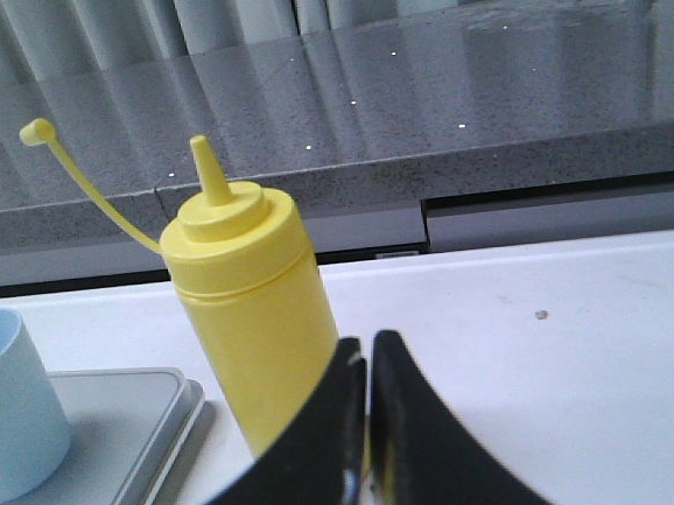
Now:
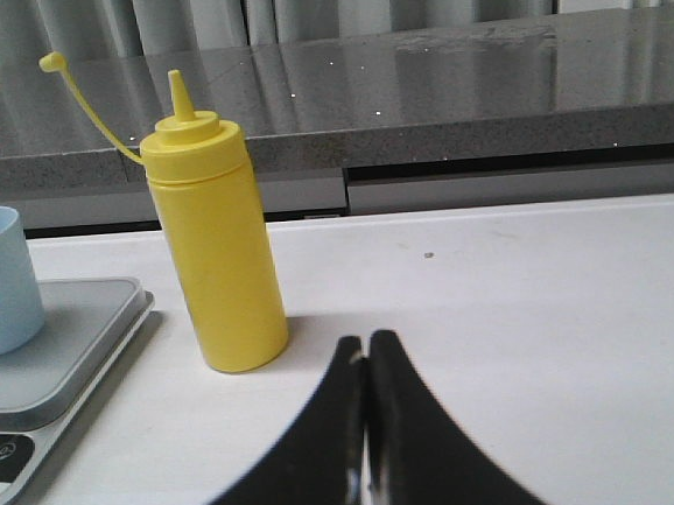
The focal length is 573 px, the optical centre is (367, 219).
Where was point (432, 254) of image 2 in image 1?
[545, 314]
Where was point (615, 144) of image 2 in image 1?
out of view
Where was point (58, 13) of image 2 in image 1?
[97, 15]
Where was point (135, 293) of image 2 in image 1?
[180, 392]
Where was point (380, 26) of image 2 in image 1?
out of view
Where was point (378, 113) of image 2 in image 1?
[460, 126]
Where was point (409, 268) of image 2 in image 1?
[519, 336]
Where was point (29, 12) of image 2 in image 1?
[68, 16]
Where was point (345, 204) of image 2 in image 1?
[425, 239]
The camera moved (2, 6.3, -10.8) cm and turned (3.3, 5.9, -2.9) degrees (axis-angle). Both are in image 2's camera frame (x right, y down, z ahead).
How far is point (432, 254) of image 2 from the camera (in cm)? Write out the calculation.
In image 1: (545, 314)
Lens distortion: small
Corrected for the turn = (545, 314) rotated by (-3.3, -5.9, 2.9) degrees = (478, 353)
Shift in y = 353 - 254 = 99 px
Pixels from centre = 353 - 219 = 134 px
Depth = (focal length * move down - pixels from centre * move ahead) / shift = (573 * 6.3 - 134 * (-10.8)) / 99 = (3609.9 - (-1447.2)) / 99 = 5057.1 / 99 = 51.1 cm
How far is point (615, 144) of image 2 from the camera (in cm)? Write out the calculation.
In image 1: out of view, so can't triangulate
Depth ~ 54.3 cm
